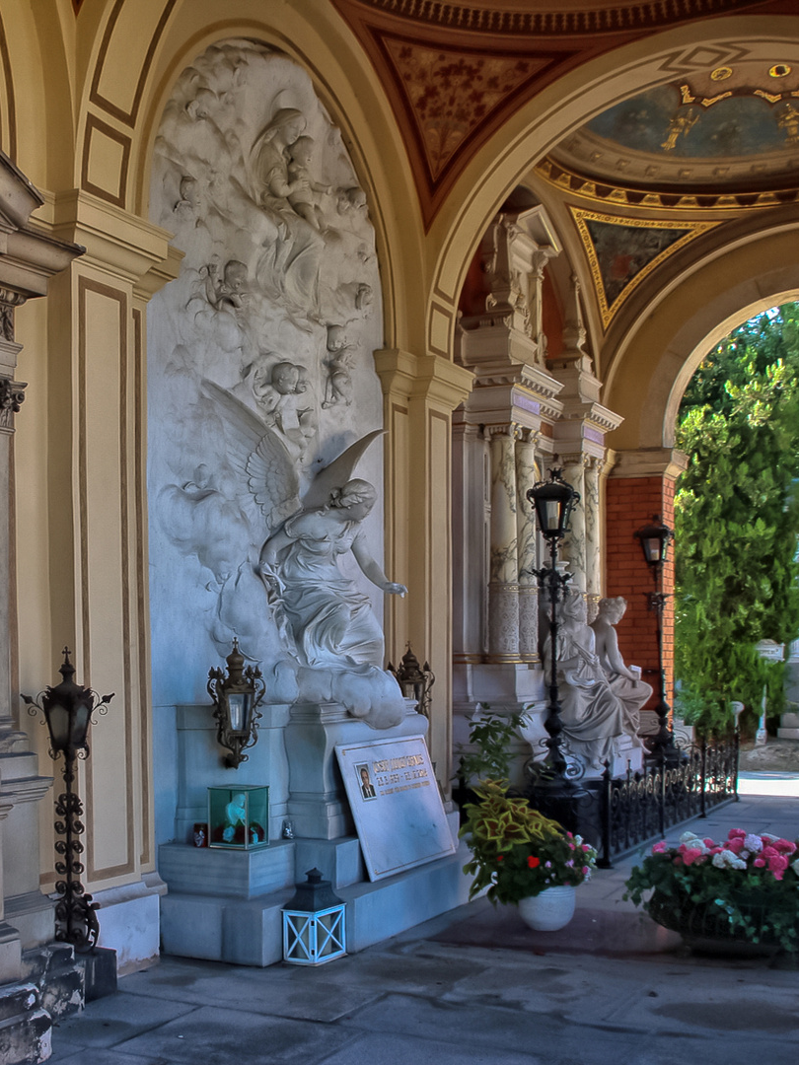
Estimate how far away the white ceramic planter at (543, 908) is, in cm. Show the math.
Edge pixels: (518, 907), (575, 907)
True size ≈ 34.7 cm
Apparent size = 575 − 518 = 57 px
Focal length ≈ 1270 px
Depth = focal length × true size ÷ apparent size = 1270 × 34.7 ÷ 57 = 773.1 cm
